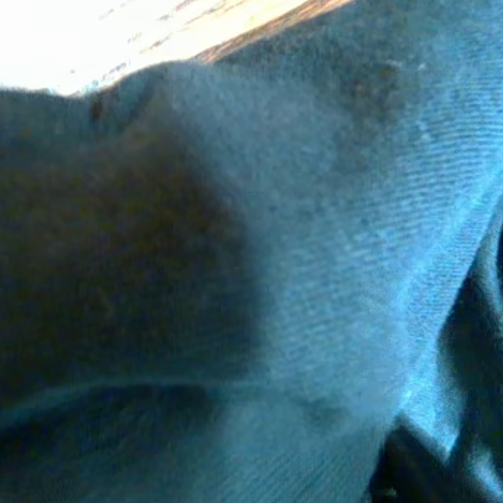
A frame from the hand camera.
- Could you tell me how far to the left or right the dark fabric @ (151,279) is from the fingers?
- Looks like 0.6 in left.
